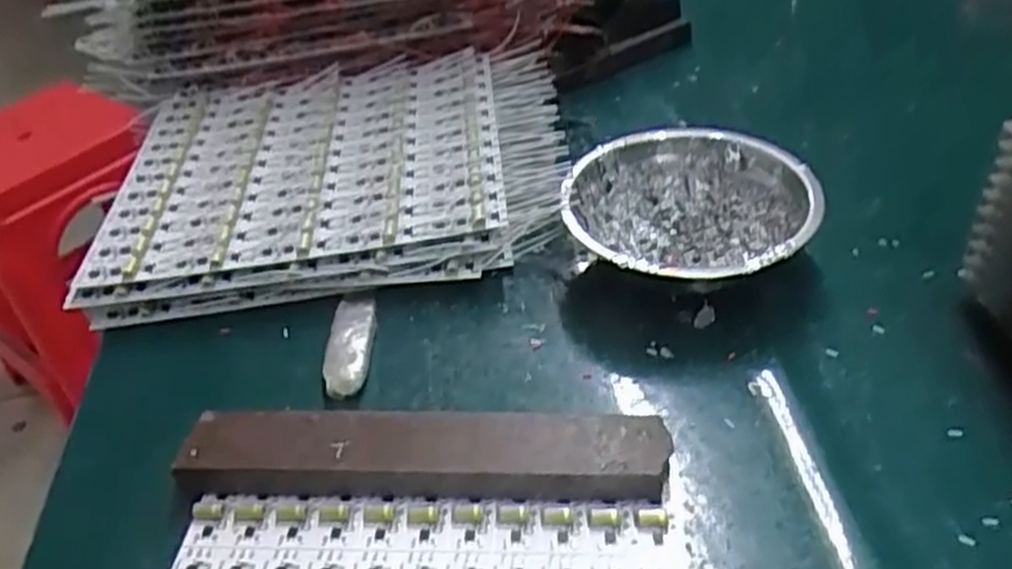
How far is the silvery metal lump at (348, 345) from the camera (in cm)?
39.0
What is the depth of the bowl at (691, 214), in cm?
41.3
